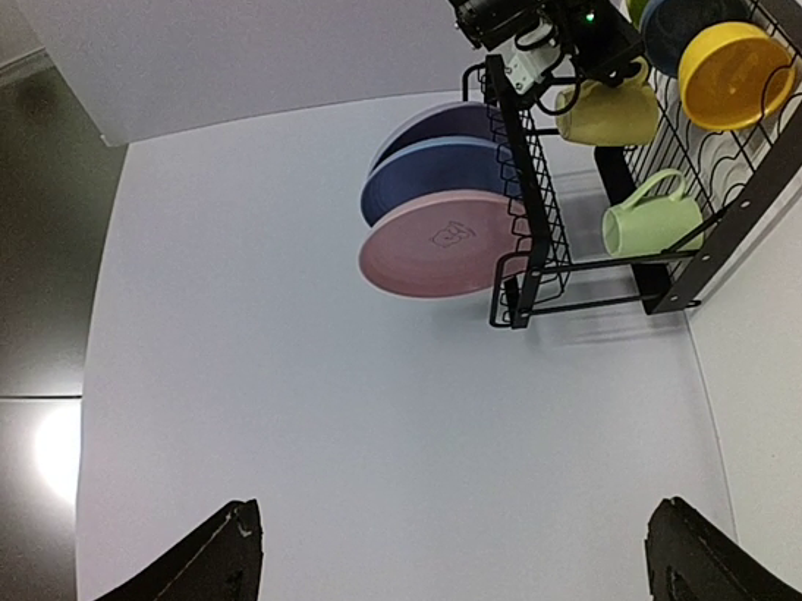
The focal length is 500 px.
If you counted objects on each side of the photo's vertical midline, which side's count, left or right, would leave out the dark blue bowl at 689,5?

left

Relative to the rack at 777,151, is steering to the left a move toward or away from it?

away from

